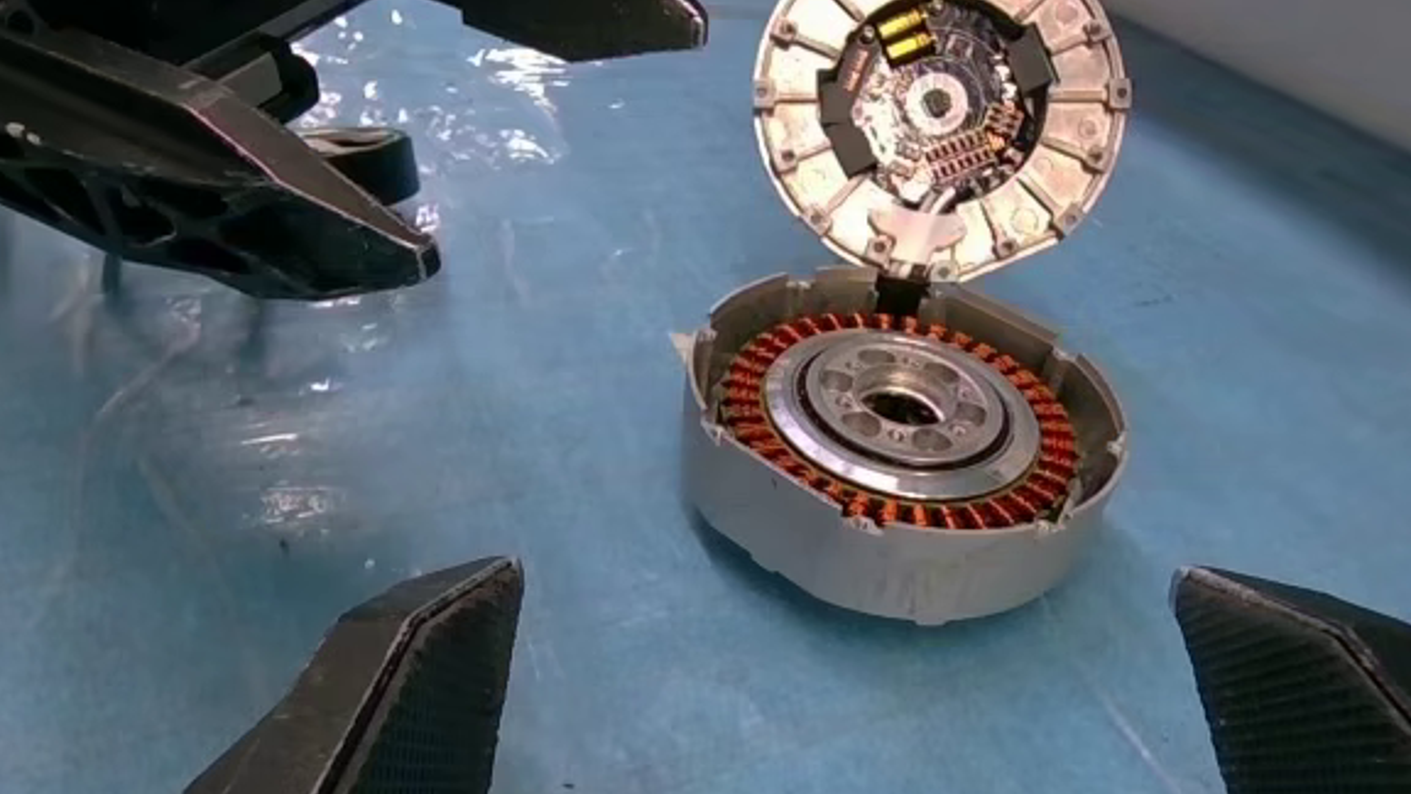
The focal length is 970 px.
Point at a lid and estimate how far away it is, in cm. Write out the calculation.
Position in the image: (941, 86)
Edge pixels: (767, 168), (1108, 25)
Apparent span = √((1108 - 767)² + (168 - 25)²) = 370 px
True span ≈ 9.0 cm
Depth = focal length × true span / apparent span = 970 × 9.0 / 370 = 23.6 cm
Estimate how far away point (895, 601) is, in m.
0.184
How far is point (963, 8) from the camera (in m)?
0.237
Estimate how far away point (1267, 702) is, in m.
0.086
